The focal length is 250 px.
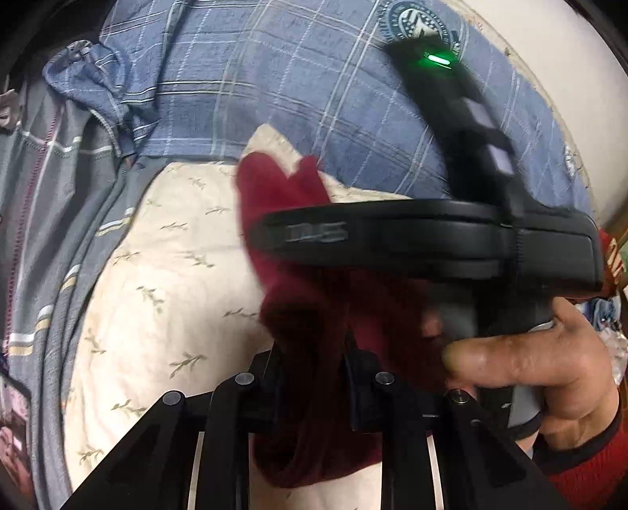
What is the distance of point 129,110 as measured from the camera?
23.1cm

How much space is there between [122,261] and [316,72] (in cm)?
32.8

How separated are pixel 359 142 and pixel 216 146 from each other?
8.16 inches

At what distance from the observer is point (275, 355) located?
0.309 ft

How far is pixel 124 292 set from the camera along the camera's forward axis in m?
0.144

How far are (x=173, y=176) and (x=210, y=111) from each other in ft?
0.373

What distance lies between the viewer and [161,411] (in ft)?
0.184

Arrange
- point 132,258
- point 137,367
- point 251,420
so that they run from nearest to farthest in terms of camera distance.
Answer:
1. point 251,420
2. point 137,367
3. point 132,258

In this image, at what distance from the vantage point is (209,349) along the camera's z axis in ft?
0.464

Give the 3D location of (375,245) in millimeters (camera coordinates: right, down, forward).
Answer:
(14, -2, 58)

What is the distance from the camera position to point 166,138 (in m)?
0.295

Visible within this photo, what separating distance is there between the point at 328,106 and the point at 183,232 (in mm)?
256

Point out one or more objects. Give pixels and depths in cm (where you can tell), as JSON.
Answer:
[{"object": "dark red knitted garment", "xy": [312, 300]}, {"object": "cream leaf-print quilt", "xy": [168, 276], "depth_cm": 16.3}]

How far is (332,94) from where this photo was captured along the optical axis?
0.298 meters

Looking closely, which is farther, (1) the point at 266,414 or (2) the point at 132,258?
(2) the point at 132,258

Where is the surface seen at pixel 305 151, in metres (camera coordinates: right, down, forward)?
(-0.012, -0.148, 0.335)

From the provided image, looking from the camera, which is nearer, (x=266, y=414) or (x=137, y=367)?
(x=266, y=414)

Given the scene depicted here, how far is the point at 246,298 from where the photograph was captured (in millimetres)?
178
